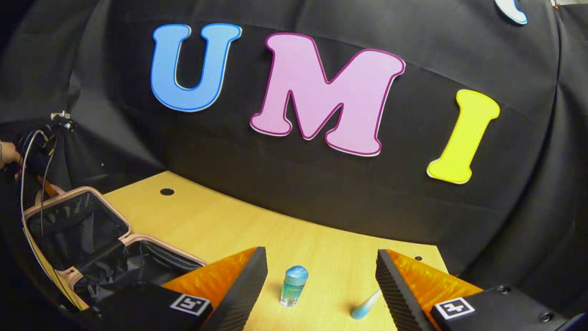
- Depth check: which is nearer the camera, the spot at (282, 78) or the spot at (163, 147)?
A: the spot at (163, 147)
B: the spot at (282, 78)
- B
- Depth check: which is nearer the camera, the spot at (412, 102) or the spot at (476, 280)?
A: the spot at (476, 280)
B: the spot at (412, 102)
- B
- Depth check: which is nearer the camera, the spot at (268, 219) or the spot at (394, 297)?
A: the spot at (394, 297)
B: the spot at (268, 219)
- A
- Report the depth value at the spot at (412, 202).
A: 62 centimeters
B: 33 centimeters
- A
- Find the real distance, not the image one, between the spot at (394, 297) and the spot at (412, 202).
A: 61 centimeters
B: 28 centimeters
C: 134 centimeters
D: 294 centimeters
- A
- How long would a straight line from the spot at (412, 102) to the spot at (476, 280) be?
A: 167 centimeters
B: 322 centimeters
C: 86 centimeters
- C
- what is distance between the spot at (163, 147) and the spot at (282, 78)
A: 188 centimeters
B: 339 centimeters
C: 58 centimeters
D: 104 centimeters
- C
